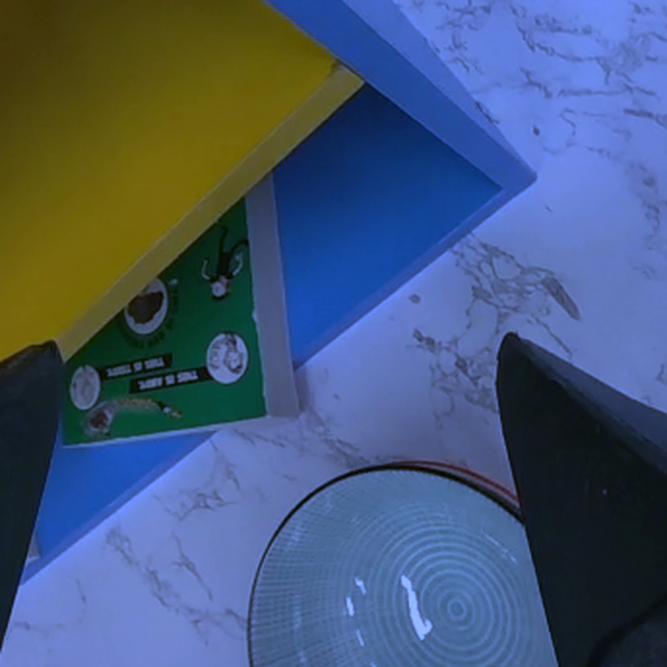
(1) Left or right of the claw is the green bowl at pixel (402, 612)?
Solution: right
